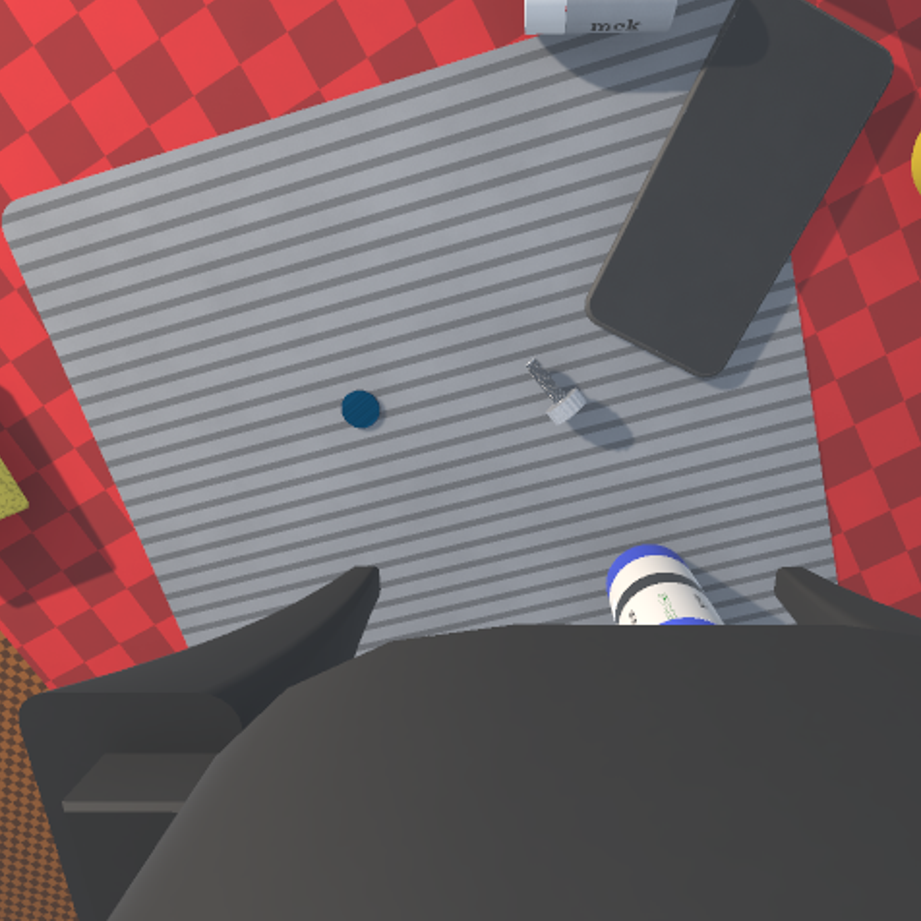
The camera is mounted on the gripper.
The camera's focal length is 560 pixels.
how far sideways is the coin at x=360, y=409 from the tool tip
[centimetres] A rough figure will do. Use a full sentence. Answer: To line the gripper up with the coin at x=360, y=409, it needs to move 9 centimetres left.
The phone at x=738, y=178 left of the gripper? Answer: no
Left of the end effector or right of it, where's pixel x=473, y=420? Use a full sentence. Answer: In the photo, pixel x=473, y=420 is found to the left of the gripper.
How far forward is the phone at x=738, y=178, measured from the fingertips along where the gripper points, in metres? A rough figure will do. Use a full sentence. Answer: Measured along the approach axis, the fingertips are short of the phone at x=738, y=178 by 0.19 metres.
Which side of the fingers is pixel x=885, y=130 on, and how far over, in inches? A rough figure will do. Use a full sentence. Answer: The sideways correction needed to align the end effector with pixel x=885, y=130 is 6 inches right.
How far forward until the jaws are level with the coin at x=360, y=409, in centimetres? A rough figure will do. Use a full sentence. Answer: The approach-axis offset between the TCP and the coin at x=360, y=409 is 20 centimetres.
